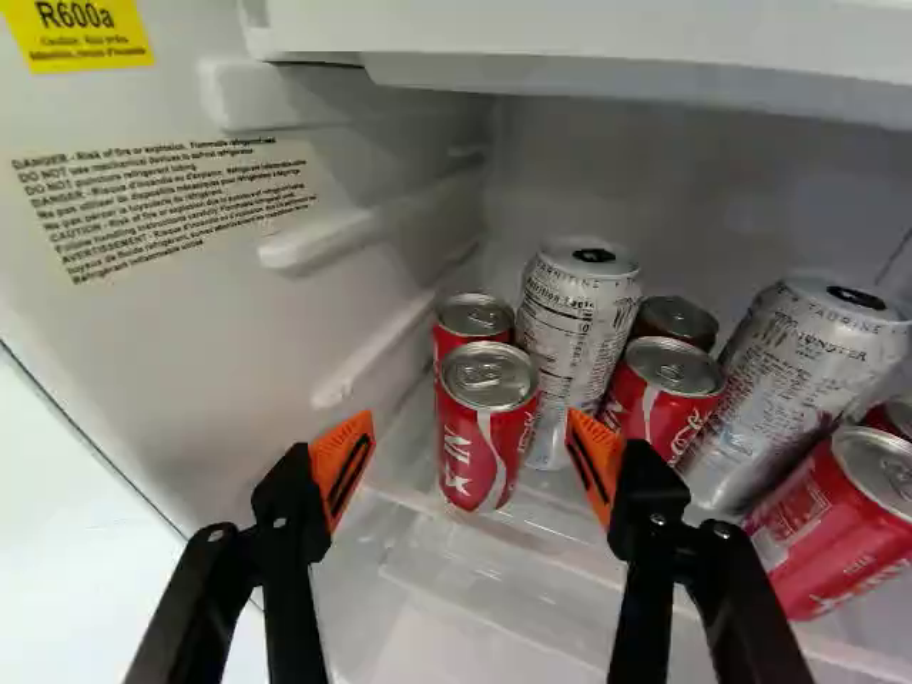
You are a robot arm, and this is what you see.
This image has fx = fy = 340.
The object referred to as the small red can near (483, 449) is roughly 105 mm long.
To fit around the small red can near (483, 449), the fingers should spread 50 mm.
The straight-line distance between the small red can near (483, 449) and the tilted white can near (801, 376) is 158 mm.
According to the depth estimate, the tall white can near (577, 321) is 176 mm from the camera.
